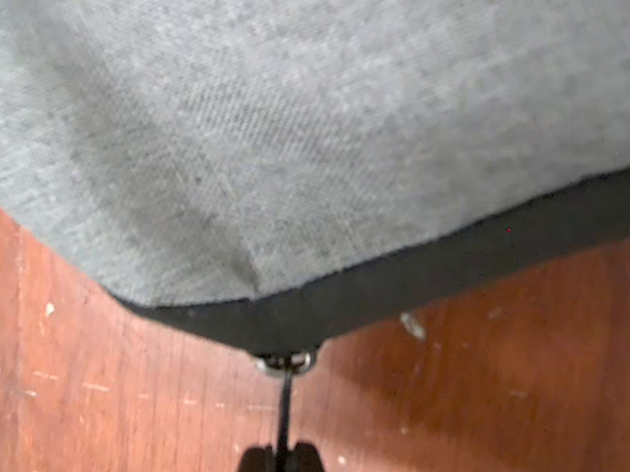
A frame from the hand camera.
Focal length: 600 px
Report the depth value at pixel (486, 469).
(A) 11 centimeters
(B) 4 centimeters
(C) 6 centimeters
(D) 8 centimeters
A
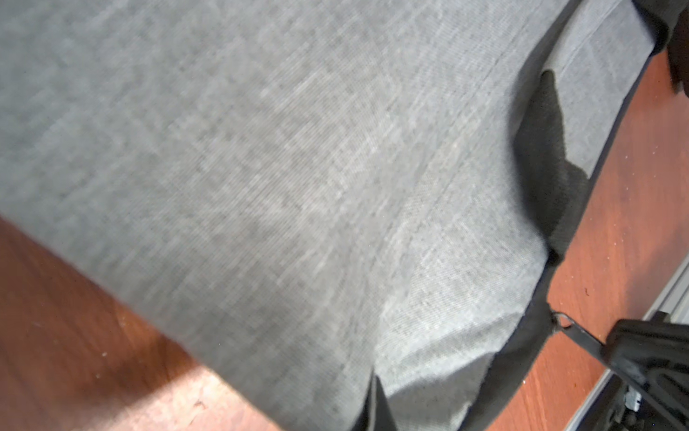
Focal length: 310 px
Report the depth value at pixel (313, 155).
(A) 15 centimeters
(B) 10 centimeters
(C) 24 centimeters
B
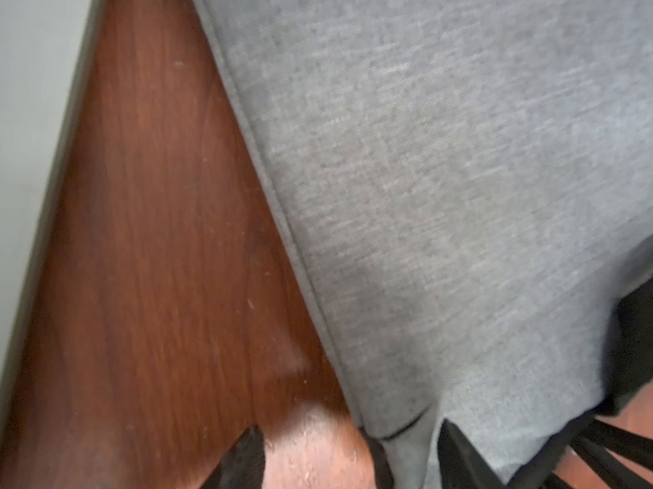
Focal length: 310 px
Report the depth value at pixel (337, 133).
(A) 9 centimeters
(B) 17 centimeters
A
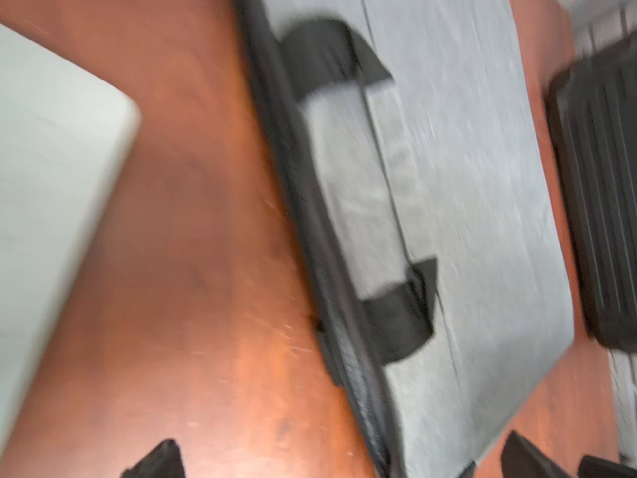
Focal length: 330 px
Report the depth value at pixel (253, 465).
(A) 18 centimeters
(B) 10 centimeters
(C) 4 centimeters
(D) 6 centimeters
A
